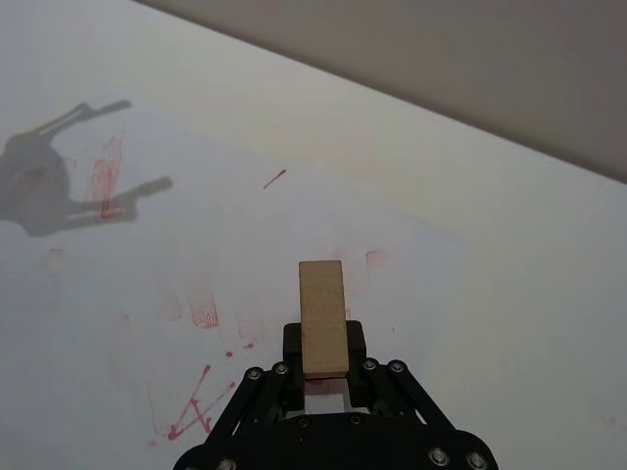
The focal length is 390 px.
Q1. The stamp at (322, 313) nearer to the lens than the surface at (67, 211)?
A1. Yes

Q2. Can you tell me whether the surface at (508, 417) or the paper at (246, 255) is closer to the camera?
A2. The surface at (508, 417)

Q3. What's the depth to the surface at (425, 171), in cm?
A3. 26.0 cm

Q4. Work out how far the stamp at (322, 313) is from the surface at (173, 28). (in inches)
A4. 12.3 in

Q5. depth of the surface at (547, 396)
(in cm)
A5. 18.8 cm

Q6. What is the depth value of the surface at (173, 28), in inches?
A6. 13.6 in

